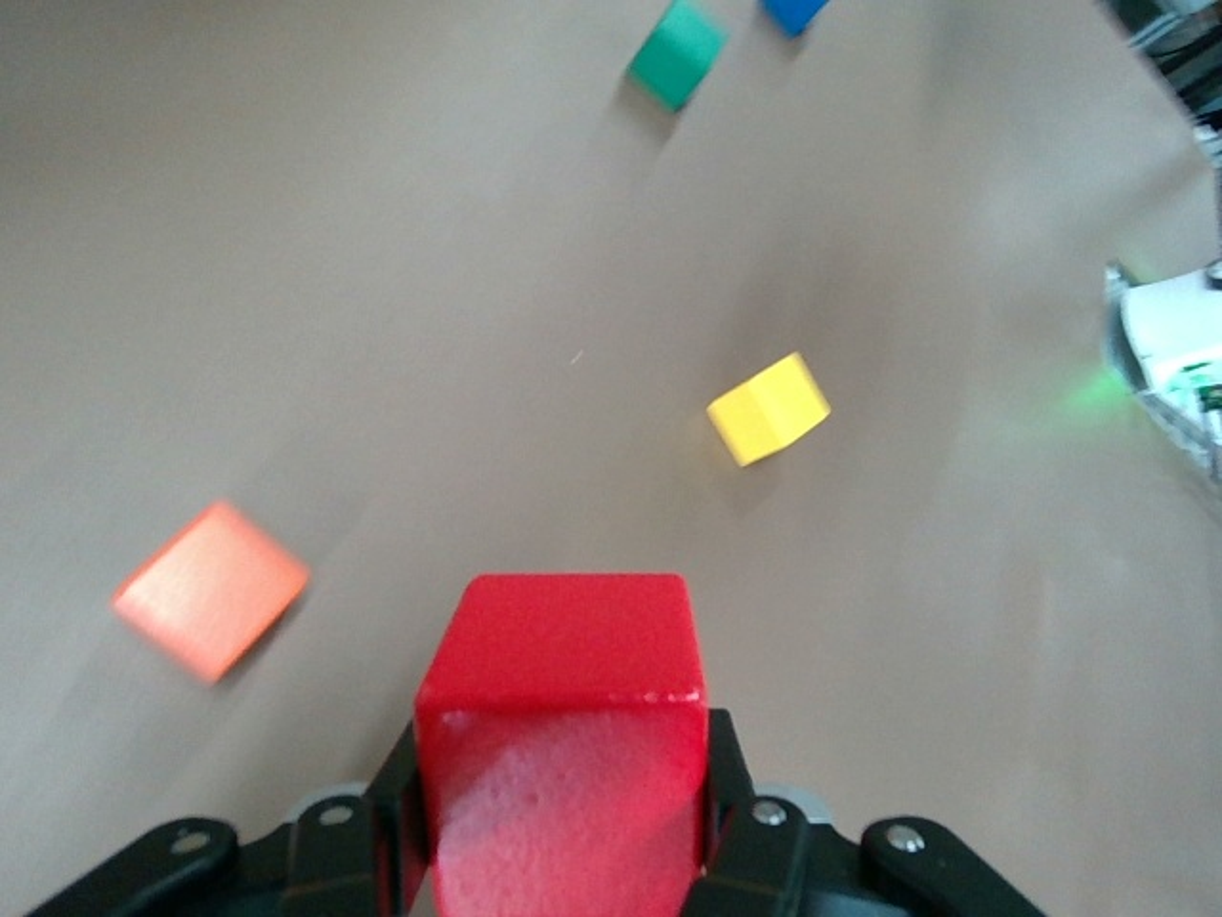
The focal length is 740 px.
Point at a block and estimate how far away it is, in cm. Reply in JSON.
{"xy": [562, 707], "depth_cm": 12.6}
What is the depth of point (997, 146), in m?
0.874
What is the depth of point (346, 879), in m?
0.095
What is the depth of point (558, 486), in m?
0.438
